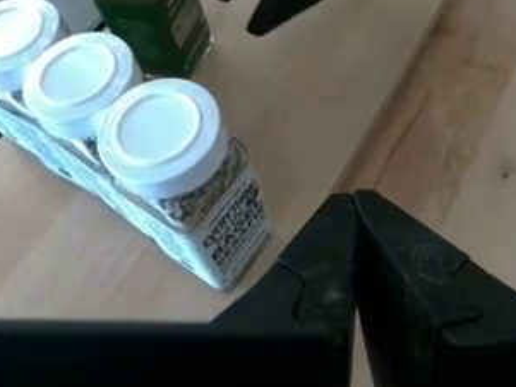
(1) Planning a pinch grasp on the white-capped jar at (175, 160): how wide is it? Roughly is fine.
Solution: about 0.04 m
